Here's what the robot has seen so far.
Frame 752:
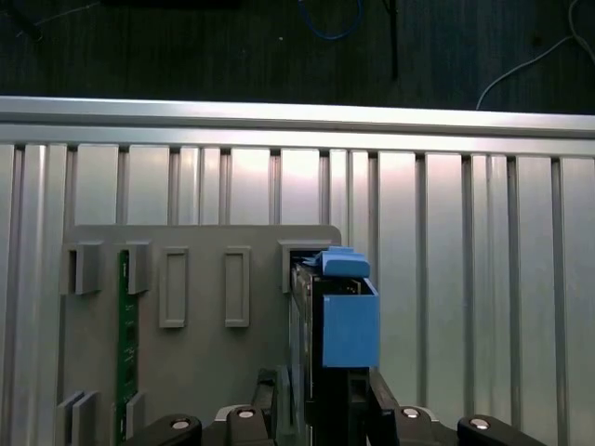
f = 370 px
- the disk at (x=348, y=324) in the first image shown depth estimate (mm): 122
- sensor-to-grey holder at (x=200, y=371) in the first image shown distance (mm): 273
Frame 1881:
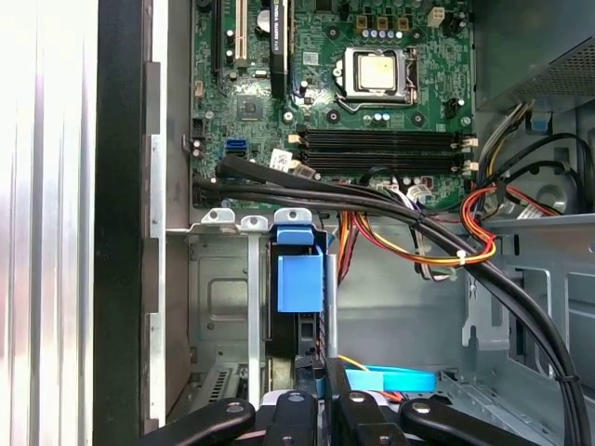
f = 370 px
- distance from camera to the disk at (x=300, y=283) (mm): 169
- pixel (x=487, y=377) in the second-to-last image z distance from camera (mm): 299
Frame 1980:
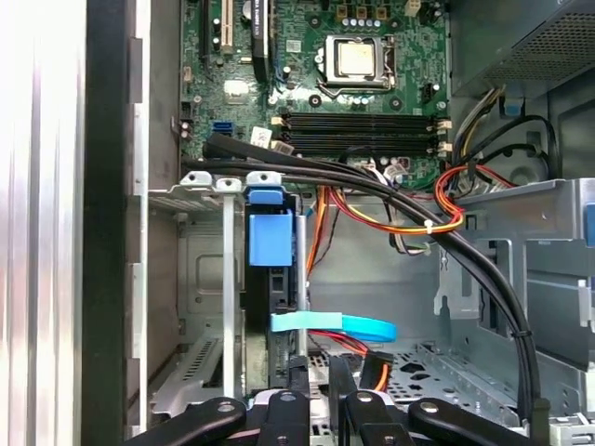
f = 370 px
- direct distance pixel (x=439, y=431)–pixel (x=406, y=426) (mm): 9
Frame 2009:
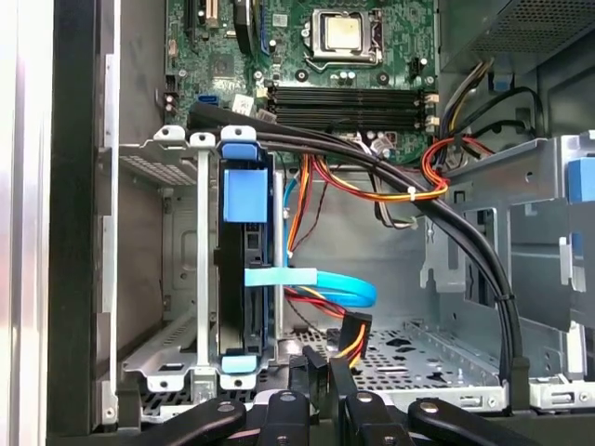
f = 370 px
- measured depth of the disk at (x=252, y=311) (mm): 187
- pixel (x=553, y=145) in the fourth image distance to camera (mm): 198
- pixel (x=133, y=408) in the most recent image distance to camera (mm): 166
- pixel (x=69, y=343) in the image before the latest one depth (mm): 167
